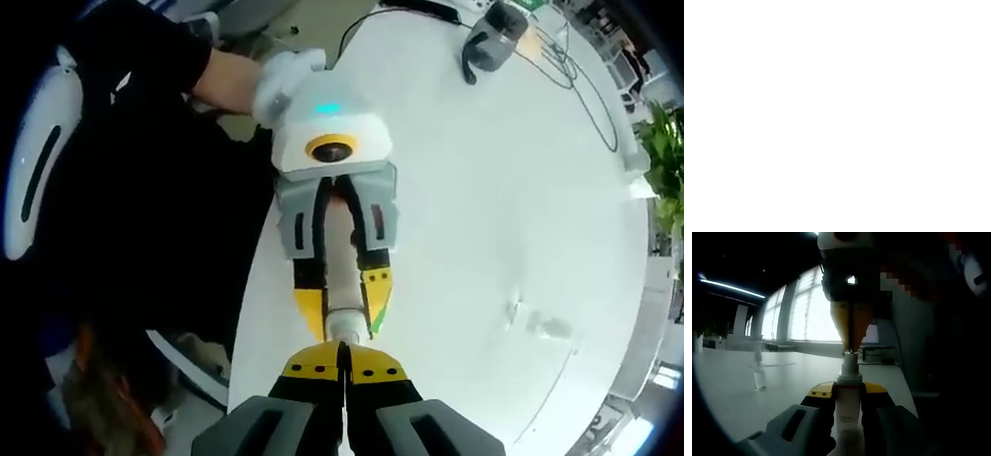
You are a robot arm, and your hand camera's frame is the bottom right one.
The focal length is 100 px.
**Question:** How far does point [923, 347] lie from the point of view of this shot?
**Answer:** ~33.6 inches

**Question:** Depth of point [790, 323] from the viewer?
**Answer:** ~85.5 inches

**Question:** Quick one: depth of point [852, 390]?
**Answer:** ~3.7 inches

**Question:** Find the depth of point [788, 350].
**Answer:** ~68.5 inches

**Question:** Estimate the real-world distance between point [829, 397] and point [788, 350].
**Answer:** ~78.1 inches

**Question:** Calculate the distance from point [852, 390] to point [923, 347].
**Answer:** ~46.0 inches

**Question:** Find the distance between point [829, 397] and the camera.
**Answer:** ~3.0 inches

